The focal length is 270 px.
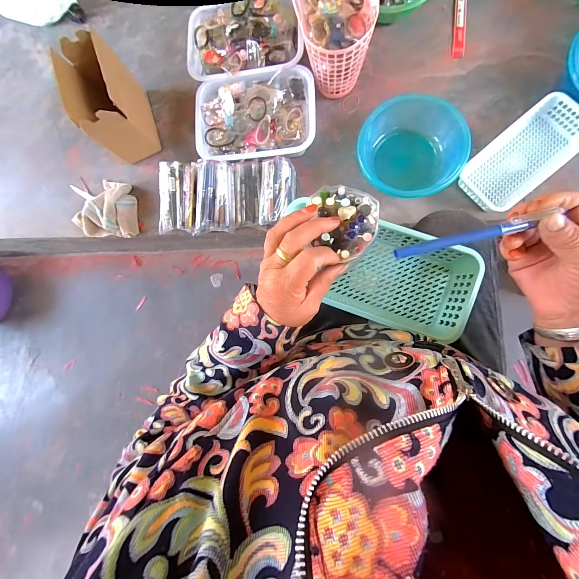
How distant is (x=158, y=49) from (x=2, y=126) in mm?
531

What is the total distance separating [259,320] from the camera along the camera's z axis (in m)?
0.281

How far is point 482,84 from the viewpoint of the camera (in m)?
0.660

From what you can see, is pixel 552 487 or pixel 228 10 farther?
pixel 228 10

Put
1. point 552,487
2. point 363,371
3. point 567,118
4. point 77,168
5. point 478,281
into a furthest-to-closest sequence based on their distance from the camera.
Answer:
point 77,168, point 567,118, point 478,281, point 363,371, point 552,487

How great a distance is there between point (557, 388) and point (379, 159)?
1.935ft

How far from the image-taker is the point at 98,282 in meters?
0.979

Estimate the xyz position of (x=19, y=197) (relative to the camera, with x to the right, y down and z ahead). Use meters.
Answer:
(-0.811, -0.277, 0.826)

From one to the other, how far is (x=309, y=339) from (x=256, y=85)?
0.611 metres

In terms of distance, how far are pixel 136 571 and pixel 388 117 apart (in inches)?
30.10

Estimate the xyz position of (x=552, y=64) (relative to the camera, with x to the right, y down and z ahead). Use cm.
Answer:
(59.1, -50.6, 61.8)

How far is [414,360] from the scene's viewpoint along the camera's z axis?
0.224 metres

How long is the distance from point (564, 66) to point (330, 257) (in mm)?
809

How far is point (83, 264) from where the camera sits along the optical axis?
0.970 m

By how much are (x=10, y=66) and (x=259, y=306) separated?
1.272m

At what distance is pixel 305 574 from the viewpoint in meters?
0.115

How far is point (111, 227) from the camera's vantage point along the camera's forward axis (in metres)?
0.731

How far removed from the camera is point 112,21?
2.688 ft

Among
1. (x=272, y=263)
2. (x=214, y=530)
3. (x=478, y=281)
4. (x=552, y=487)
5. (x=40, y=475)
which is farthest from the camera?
(x=40, y=475)

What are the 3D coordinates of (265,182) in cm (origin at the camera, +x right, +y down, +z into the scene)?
(-5.7, -25.4, 65.1)

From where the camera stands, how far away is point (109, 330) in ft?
3.213

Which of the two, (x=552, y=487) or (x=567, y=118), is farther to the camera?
(x=567, y=118)

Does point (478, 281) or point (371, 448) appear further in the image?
point (478, 281)
